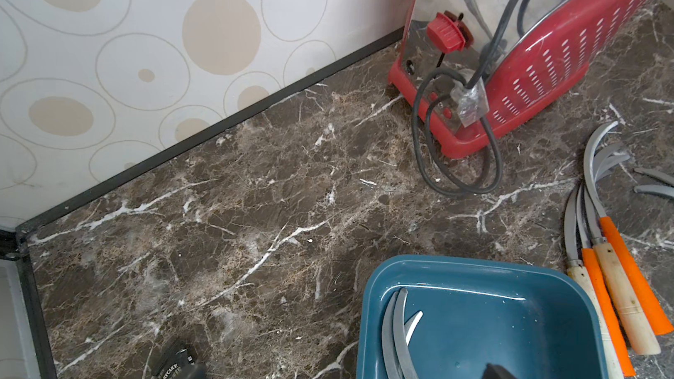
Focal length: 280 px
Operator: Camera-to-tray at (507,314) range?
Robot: approx. 35.9cm
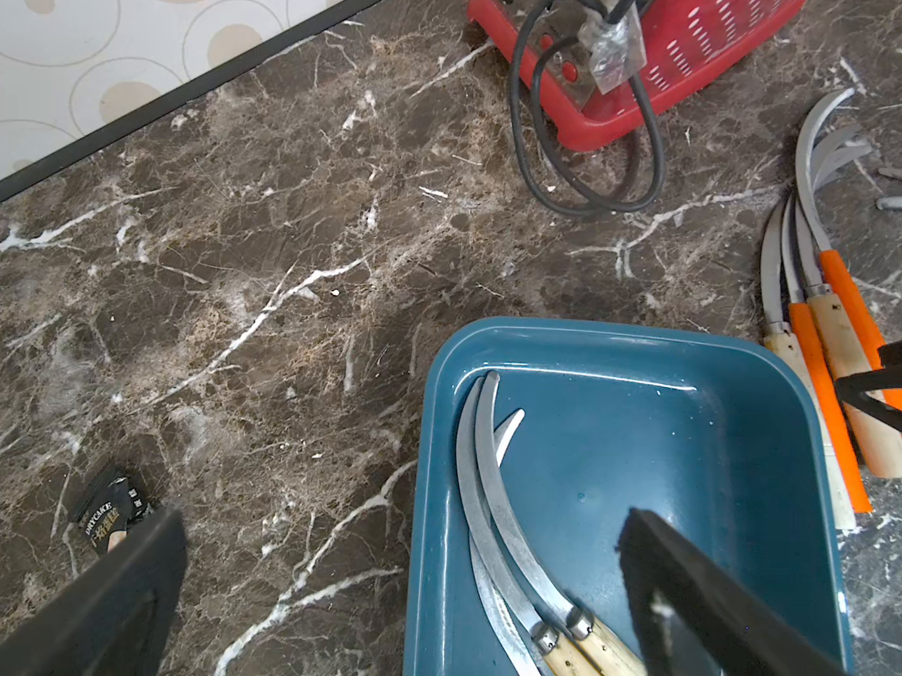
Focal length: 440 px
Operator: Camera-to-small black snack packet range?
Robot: approx. 31.3cm
